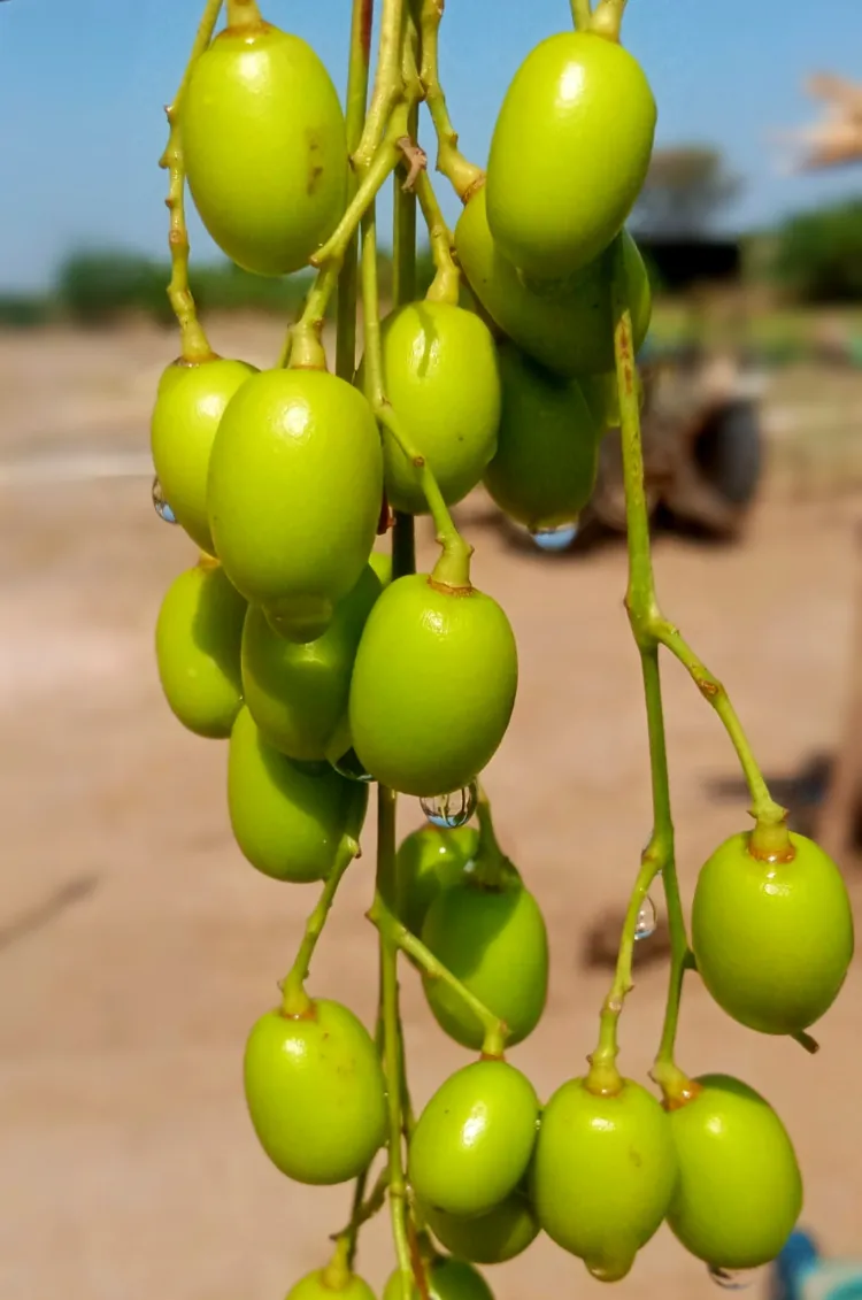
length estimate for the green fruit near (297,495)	2 centimetres.
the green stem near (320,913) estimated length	2 centimetres.
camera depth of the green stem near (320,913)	20 centimetres.
